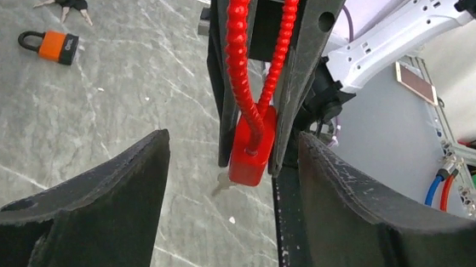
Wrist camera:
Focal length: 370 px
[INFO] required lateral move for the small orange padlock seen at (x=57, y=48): left
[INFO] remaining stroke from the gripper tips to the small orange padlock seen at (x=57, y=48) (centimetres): 28.4
